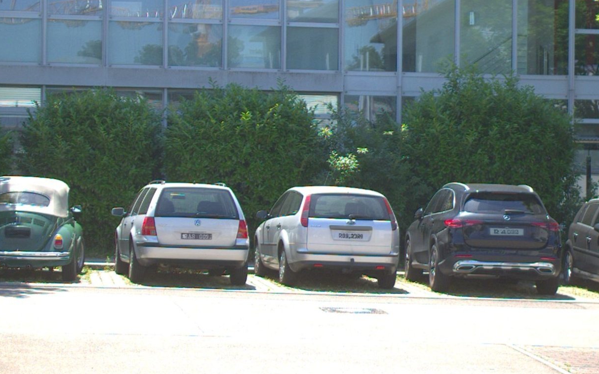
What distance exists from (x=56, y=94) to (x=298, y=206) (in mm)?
9232

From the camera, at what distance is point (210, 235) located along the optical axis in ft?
78.8

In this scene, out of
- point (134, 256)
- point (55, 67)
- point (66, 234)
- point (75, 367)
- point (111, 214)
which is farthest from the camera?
point (55, 67)

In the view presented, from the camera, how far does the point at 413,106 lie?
114 ft

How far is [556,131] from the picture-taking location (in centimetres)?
3091

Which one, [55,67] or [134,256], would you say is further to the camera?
[55,67]

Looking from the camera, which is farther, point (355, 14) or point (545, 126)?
point (355, 14)

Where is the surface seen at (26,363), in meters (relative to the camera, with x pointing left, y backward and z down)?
(2.23, -13.82, 1.43)

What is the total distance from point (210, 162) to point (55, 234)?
6764mm

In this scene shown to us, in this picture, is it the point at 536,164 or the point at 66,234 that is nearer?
the point at 66,234

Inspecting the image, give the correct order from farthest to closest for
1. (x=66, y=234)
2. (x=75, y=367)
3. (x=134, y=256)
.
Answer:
(x=134, y=256) → (x=66, y=234) → (x=75, y=367)

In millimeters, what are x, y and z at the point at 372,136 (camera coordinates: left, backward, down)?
(-1324, -30644, -912)

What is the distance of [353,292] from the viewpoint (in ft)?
78.2

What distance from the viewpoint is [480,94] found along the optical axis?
31.0 metres

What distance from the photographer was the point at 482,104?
30.7 metres

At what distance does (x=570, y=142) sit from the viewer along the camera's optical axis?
102ft

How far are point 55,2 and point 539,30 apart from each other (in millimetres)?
10324

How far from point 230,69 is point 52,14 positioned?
3.69 metres

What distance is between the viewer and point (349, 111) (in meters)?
31.2

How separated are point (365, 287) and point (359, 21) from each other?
1082 cm

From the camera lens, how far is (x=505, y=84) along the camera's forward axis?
106 feet

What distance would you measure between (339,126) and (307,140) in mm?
689

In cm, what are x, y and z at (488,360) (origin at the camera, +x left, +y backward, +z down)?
(-168, -1499, 154)
